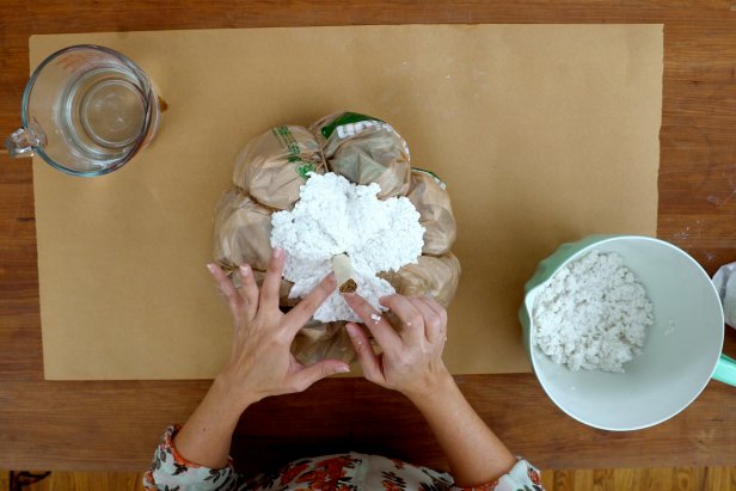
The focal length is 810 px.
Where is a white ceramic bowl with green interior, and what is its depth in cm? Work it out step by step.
Pixel: (664, 341)
Edges: (583, 422), (693, 259)
Size in pixels = √((693 − 583)² + (422 − 259)²) = 197 px
Physical size ≈ 22.6 cm
Distance = focal length × physical size ÷ size in pixels = 810 × 22.6 ÷ 197 = 92.9 cm
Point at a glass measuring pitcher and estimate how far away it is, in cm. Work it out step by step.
Pixel: (86, 111)
Edges: (5, 140), (154, 91)
Size in pixels = √((154 − 5)² + (140 − 91)²) = 157 px
Physical size ≈ 18.8 cm
Distance = focal length × physical size ÷ size in pixels = 810 × 18.8 ÷ 157 = 97.0 cm
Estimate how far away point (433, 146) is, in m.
1.010
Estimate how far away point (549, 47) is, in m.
1.003
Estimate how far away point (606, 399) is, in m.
0.943
